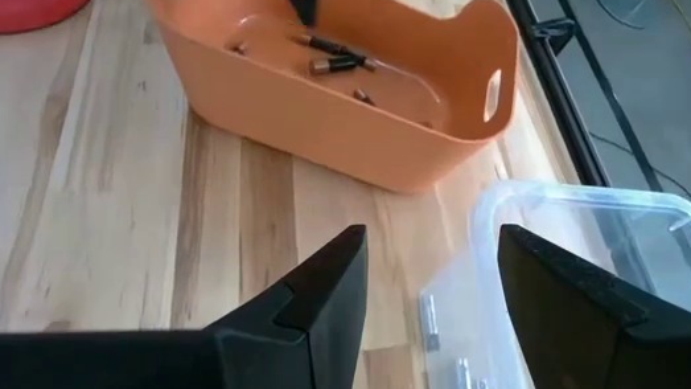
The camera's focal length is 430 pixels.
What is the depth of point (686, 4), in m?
2.888
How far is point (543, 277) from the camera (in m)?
0.080
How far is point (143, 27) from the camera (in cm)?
39.8
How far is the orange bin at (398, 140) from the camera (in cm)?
28.8
